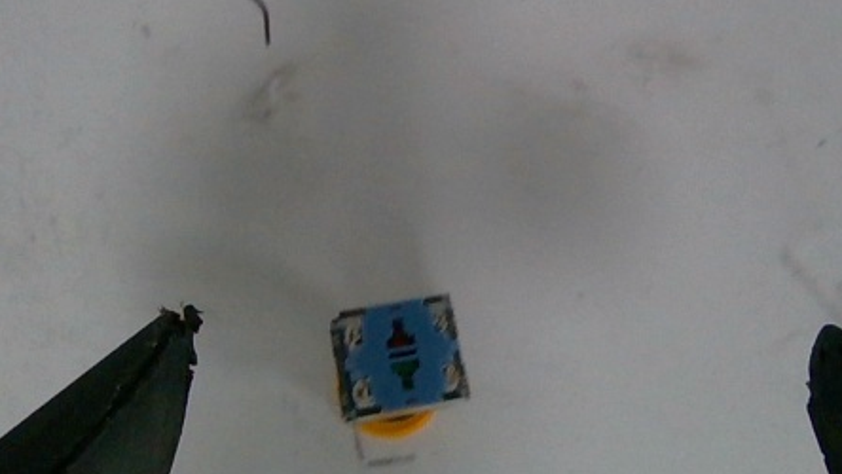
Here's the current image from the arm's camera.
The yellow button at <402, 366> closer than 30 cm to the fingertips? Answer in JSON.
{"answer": true}

